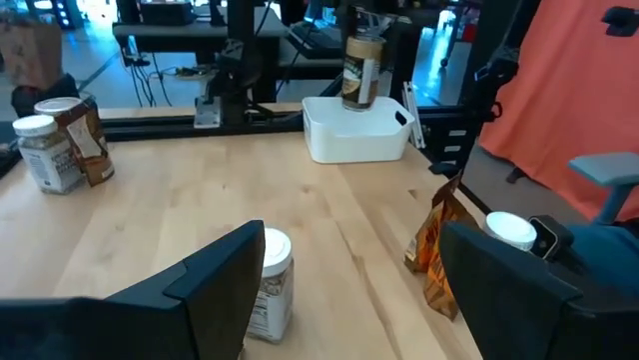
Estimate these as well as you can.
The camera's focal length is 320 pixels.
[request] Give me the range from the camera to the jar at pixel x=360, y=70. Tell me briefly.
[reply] I'd estimate 49.8 centimeters.
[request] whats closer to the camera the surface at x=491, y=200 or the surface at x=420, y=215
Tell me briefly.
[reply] It looks like the surface at x=420, y=215 is nearer.
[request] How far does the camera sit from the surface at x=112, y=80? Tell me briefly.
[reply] About 327.2 centimeters.
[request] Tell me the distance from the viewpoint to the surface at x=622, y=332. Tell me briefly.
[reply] I'd say 4.8 centimeters.
